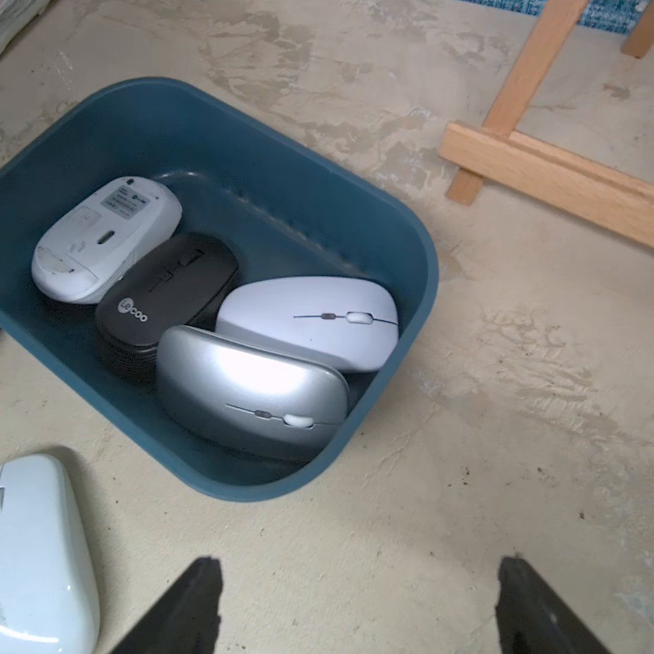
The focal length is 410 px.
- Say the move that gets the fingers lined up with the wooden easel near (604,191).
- 13.4 centimeters to the right and 6.0 centimeters up
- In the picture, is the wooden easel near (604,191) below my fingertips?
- no
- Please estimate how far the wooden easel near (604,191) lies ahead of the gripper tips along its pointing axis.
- 18.0 centimeters
